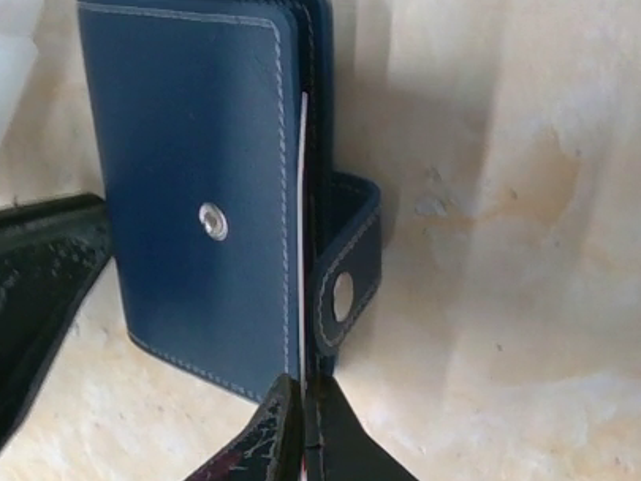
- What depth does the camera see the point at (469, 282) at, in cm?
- 15.9 cm
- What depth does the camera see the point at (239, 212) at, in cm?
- 16.8 cm
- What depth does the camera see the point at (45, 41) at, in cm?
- 22.0 cm
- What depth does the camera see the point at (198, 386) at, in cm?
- 23.6 cm
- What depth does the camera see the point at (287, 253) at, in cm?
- 16.2 cm
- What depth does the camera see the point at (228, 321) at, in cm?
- 18.5 cm
